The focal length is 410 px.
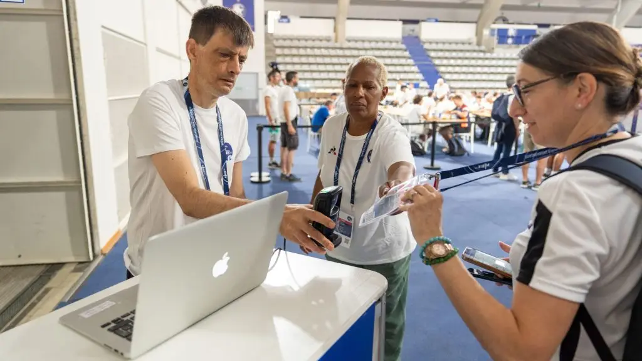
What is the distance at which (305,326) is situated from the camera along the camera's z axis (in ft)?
3.11

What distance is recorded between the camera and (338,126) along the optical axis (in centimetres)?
188

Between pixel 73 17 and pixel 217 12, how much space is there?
1988 millimetres

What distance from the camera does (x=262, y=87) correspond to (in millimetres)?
16047

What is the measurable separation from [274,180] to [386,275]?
4.30 m

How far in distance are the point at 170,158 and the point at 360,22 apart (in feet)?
67.9

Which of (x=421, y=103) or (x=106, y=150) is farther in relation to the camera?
(x=421, y=103)

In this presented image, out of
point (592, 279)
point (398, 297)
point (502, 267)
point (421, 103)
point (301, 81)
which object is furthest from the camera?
point (301, 81)

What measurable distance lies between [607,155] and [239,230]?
74cm

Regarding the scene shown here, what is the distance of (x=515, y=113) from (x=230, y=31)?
95 cm

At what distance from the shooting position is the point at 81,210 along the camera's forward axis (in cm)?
308

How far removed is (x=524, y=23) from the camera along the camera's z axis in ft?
71.7

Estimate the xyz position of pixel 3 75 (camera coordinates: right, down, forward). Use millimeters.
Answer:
(-2176, -720, 2801)

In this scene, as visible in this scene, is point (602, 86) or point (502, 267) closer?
point (602, 86)

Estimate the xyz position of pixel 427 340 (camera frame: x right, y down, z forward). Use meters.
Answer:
(0.59, 0.89, 2.28)

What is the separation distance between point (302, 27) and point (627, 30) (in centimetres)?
1627

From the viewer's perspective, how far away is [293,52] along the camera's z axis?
19672mm

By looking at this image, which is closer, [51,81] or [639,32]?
[51,81]

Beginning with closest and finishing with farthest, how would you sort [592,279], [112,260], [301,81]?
[592,279], [112,260], [301,81]

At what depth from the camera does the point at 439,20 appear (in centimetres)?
2178

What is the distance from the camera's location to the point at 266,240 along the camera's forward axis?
1035 millimetres

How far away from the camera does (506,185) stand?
5969mm

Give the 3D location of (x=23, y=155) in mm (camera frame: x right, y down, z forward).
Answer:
(-2138, -178, 2938)
